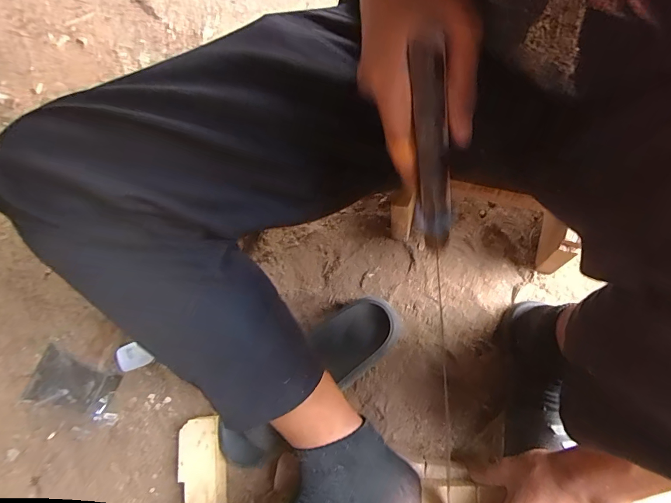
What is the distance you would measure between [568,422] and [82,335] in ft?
2.013

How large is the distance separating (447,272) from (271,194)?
283 mm

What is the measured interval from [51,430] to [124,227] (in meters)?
0.382

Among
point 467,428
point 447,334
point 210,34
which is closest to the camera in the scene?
point 467,428

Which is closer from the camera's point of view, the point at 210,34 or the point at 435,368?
the point at 435,368

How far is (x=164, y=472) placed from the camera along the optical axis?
1.709 ft

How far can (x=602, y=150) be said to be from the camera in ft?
1.076

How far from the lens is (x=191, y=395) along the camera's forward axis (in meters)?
0.554

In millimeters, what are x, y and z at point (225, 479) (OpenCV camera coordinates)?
(-135, 285, 495)

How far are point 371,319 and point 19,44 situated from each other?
2.971ft

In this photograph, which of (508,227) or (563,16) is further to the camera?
(508,227)

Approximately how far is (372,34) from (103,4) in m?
0.877

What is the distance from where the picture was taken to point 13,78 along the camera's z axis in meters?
0.779

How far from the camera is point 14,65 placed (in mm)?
796

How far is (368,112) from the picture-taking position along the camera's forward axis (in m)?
0.381

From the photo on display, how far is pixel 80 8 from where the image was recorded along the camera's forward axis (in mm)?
837

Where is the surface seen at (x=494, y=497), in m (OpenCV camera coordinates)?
(0.154, 0.235, 0.353)

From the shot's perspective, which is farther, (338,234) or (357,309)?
(338,234)

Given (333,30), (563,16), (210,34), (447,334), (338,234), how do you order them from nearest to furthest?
(563,16) < (333,30) < (447,334) < (338,234) < (210,34)

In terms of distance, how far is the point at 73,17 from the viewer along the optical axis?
32.66 inches

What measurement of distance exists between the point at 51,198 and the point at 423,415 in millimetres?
429

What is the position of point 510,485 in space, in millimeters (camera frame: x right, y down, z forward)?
(164, 218, 343)

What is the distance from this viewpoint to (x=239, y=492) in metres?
0.494
